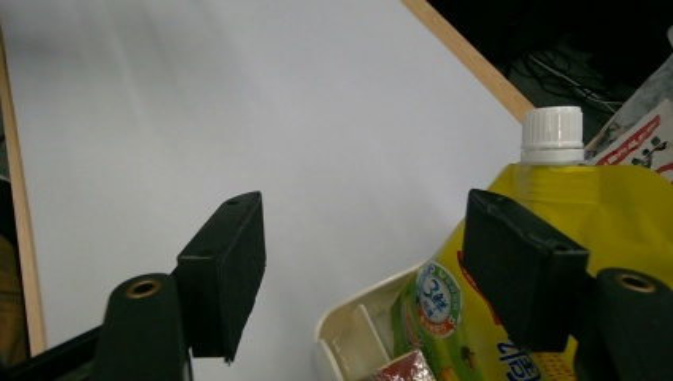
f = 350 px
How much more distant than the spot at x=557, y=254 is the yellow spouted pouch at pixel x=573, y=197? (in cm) Depth difference is 5.5 cm.
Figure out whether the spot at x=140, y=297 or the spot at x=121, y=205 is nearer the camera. The spot at x=140, y=297.
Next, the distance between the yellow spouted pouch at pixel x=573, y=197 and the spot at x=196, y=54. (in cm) They're about 40.4 cm apart.
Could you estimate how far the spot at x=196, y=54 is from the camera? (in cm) Estimated at 39.8 cm.
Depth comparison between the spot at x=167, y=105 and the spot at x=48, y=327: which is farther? Looks like the spot at x=167, y=105.
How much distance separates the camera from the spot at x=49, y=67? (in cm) Estimated at 35.2 cm.
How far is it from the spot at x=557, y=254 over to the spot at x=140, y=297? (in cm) 7.9 cm or so.
